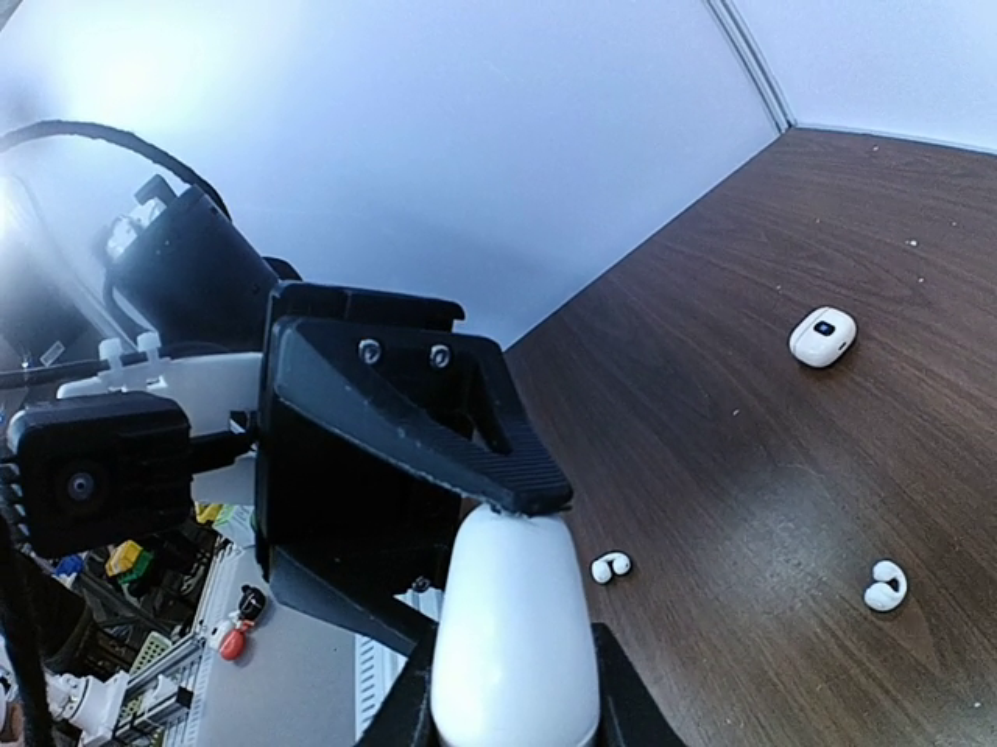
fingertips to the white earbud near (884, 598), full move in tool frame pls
right: 7.8 inches / down: 4.3 inches / forward: 3.3 inches
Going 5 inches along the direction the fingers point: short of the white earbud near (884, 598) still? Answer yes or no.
no
